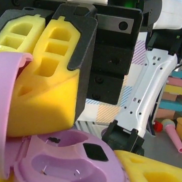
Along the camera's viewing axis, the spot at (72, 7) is 11.1 cm out.
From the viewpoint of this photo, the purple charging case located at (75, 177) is 6.5 cm away.
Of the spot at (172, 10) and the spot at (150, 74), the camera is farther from the spot at (150, 74).
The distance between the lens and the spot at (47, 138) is 8.3 cm.
